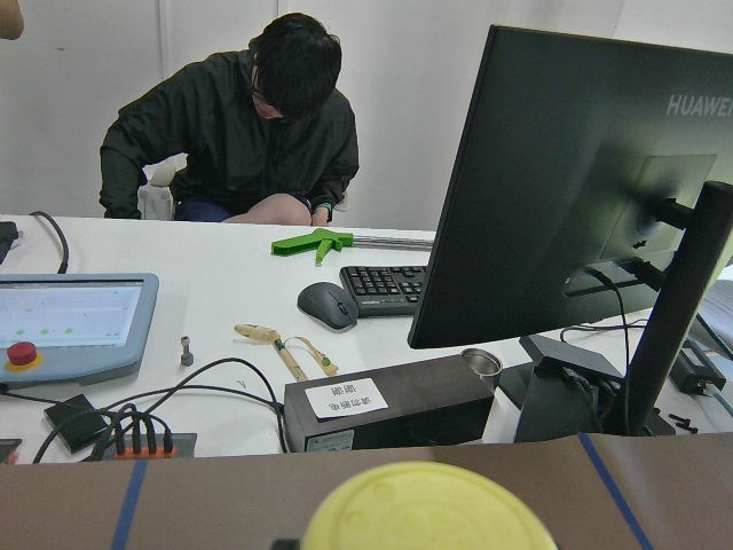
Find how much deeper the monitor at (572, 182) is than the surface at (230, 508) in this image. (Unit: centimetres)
9.5
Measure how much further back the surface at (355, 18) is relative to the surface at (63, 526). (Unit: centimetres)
167.9
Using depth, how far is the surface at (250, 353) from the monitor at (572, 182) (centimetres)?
46.3
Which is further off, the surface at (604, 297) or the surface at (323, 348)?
surface at (323, 348)
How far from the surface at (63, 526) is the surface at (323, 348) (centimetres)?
41.4
